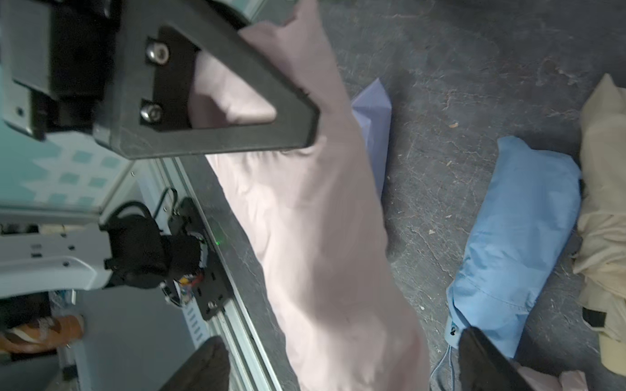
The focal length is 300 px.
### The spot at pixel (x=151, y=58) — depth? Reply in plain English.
The distance from the camera to the spot at pixel (x=151, y=58) is 11.7 cm.

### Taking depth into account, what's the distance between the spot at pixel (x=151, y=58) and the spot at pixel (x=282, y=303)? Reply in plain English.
The spot at pixel (x=151, y=58) and the spot at pixel (x=282, y=303) sit about 10.0 cm from each other.

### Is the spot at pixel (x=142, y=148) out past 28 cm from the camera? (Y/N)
N

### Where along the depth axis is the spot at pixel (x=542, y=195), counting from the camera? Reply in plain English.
The depth of the spot at pixel (x=542, y=195) is 23.5 cm.

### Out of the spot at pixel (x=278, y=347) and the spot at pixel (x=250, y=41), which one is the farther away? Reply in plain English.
Measured from the camera, the farther of the spot at pixel (x=278, y=347) and the spot at pixel (x=250, y=41) is the spot at pixel (x=278, y=347).

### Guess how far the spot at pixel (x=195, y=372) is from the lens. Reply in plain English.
The range from the camera to the spot at pixel (x=195, y=372) is 8.5 cm.

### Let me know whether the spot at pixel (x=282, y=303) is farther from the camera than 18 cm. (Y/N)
N

